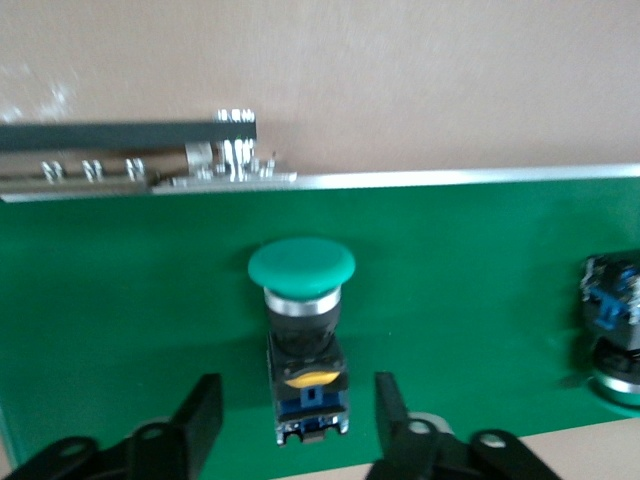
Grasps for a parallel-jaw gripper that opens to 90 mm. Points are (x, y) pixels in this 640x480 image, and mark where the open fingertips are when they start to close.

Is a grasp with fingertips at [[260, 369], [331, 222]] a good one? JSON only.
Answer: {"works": false, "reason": "finger_hits_object"}

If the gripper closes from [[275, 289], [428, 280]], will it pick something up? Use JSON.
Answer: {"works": false, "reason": "finger_hits_object"}

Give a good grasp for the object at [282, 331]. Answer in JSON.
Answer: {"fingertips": [[241, 348], [363, 327]]}

